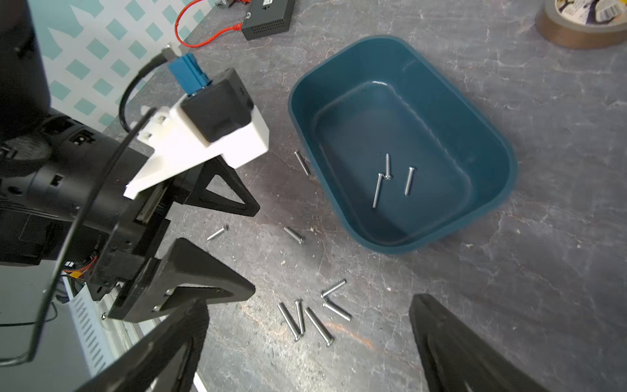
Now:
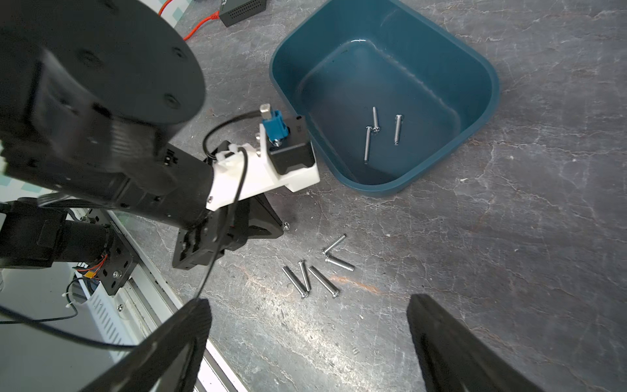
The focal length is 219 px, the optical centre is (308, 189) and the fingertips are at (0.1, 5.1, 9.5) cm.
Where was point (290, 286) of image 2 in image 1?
[284, 325]
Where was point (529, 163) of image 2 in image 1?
[535, 241]
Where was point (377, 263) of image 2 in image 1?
[375, 317]
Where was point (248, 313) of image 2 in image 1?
[237, 345]
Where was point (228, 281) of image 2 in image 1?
[220, 307]
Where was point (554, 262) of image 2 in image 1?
[551, 348]
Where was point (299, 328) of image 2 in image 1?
[288, 371]
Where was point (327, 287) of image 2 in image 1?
[322, 333]
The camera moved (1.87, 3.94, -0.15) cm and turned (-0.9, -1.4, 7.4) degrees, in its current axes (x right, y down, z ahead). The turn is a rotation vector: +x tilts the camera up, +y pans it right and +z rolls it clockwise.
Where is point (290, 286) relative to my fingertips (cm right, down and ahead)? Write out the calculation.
Same point in image 1: (284, 325)
Lens distortion: small, but non-square pixels can throw off triangulation
Depth by eye ≈ 26.7 cm
Right of the camera ≈ -2.2 cm
Down from the camera ≈ 11.0 cm
Offset = (right, down, depth) − fingertips = (-2.2, 11.0, 26.7) − (0.1, 5.1, 9.5) = (-2.3, 5.9, 17.2) cm
If I closed now, would that point be between the fingertips? no
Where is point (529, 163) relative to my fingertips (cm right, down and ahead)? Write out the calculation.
Same point in image 1: (535, 241)
Lens distortion: small, but non-square pixels can throw off triangulation
Depth by eye ≈ 21.8 cm
Right of the camera = (x − centre x) × depth / focal length = (529 − 308) × 21.8 / 219 = 22.0 cm
Down from the camera = (y − centre y) × depth / focal length = (163 − 189) × 21.8 / 219 = -2.6 cm
Offset = (right, down, depth) − fingertips = (22.0, -2.6, 21.8) − (0.1, 5.1, 9.5) = (21.9, -7.7, 12.3) cm
If I closed now, would that point be between the fingertips? no
